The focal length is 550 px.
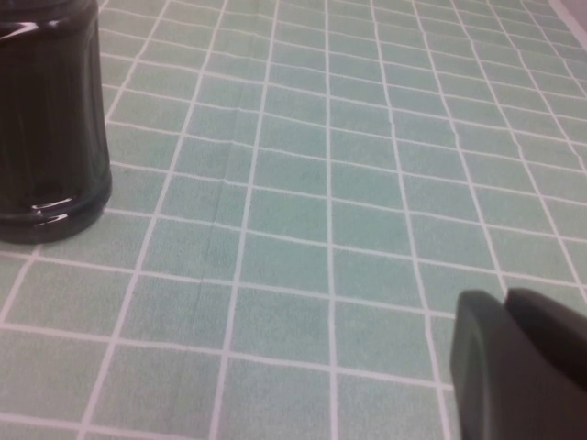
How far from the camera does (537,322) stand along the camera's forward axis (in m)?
0.10

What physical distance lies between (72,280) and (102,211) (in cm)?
4.8

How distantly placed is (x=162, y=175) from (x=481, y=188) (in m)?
0.21

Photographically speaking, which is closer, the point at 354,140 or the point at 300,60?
the point at 354,140

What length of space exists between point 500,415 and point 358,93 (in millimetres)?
398

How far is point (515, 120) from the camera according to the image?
0.46 meters

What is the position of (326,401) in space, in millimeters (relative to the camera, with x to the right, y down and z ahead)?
(15, 73, 241)

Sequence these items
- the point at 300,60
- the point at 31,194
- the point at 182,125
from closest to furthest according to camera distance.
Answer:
the point at 31,194
the point at 182,125
the point at 300,60

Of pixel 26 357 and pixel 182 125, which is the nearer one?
pixel 26 357

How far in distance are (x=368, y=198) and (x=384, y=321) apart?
0.316 feet

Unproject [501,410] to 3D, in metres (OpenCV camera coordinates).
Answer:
(0.027, 0.023, 0.073)

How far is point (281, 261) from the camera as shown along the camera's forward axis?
29.6 cm

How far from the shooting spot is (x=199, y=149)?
1.159 feet

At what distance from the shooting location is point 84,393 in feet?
0.73

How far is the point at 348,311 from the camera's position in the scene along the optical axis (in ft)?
0.92

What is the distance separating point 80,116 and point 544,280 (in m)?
0.26

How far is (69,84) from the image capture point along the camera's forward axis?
9.12 inches

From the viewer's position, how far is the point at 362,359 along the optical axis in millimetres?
260

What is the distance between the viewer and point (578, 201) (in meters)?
0.39

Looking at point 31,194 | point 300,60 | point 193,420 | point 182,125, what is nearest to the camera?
point 193,420

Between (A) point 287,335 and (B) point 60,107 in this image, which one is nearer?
(B) point 60,107

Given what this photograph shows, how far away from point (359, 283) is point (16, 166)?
17.3cm

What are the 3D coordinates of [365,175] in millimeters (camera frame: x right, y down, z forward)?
(49, -37, 367)
